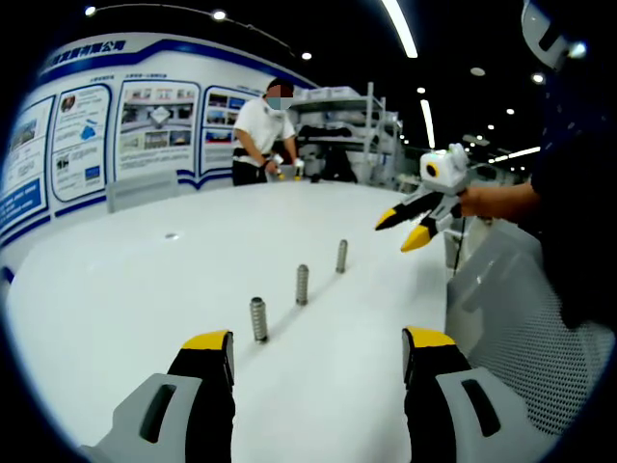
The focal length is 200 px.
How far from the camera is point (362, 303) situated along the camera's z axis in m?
0.280

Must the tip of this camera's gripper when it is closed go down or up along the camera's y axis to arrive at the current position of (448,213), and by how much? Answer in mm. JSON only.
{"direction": "up", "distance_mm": 94}

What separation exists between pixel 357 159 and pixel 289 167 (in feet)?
5.145

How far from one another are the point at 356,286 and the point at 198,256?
0.308 metres

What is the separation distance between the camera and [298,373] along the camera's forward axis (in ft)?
0.551

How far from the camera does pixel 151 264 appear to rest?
30.4 cm

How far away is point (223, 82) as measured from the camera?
1.755 m

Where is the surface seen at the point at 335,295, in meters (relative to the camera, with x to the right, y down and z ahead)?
(0.032, 0.087, 0.295)

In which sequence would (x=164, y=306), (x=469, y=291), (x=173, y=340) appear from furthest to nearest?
(x=469, y=291) → (x=164, y=306) → (x=173, y=340)

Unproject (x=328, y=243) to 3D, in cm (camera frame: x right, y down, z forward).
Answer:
(3.4, 1.6, 47.6)

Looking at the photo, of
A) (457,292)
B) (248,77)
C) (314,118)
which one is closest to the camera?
(457,292)

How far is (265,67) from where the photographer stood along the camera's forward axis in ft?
6.872

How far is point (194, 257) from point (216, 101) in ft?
7.754

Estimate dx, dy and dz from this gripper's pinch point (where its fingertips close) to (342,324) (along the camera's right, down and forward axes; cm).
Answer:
(3.3, 5.1, 12.3)

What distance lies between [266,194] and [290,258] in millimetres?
700

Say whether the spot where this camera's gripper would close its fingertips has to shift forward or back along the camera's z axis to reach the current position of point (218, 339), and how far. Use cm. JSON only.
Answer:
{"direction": "back", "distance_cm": 2.5}

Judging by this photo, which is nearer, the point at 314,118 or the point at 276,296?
the point at 276,296

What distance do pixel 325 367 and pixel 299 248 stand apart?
0.936 feet

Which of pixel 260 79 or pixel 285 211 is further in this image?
pixel 260 79

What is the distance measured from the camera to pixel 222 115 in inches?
77.20

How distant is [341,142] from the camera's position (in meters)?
2.325

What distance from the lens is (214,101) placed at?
179.7 cm

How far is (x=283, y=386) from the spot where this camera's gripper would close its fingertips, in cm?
9.4

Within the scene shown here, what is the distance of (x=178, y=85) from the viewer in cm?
134.5

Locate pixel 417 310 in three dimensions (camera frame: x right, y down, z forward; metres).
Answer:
(0.156, 0.109, 0.264)

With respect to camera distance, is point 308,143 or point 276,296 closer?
point 276,296

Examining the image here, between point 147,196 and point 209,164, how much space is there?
152.8 centimetres
